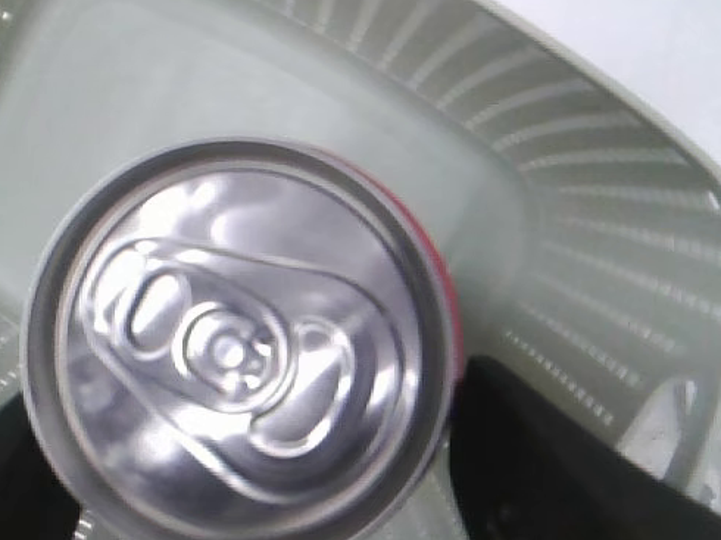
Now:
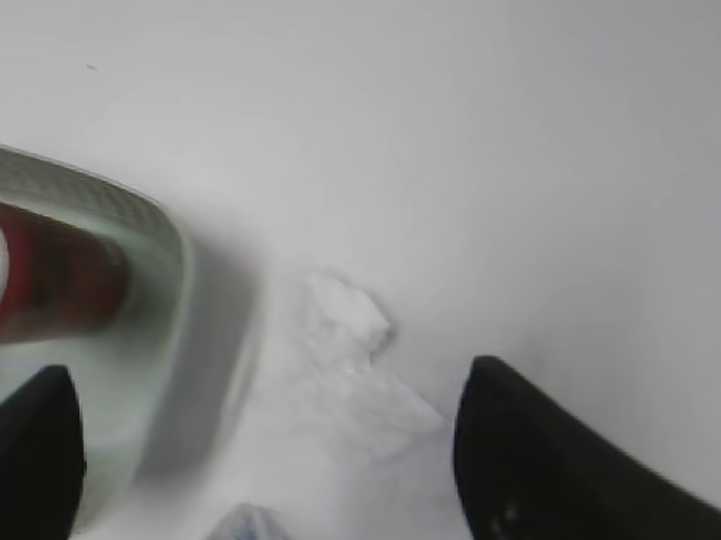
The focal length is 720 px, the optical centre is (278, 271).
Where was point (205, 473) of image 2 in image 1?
out of view
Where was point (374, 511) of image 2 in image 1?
out of view
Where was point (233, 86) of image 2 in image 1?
out of view
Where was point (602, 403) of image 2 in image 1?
out of view
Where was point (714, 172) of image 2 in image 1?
out of view
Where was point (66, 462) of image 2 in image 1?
on the gripper
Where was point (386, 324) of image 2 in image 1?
out of view
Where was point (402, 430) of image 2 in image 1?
out of view
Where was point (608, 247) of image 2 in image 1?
out of view
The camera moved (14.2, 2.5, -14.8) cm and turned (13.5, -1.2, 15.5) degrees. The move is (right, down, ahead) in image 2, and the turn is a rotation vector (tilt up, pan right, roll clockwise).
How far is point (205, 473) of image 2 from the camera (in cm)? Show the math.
In image 1: out of view, so can't triangulate
Depth ≈ 36.5 cm
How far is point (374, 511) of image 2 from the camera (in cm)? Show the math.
In image 1: out of view, so can't triangulate
Depth ≈ 35.5 cm
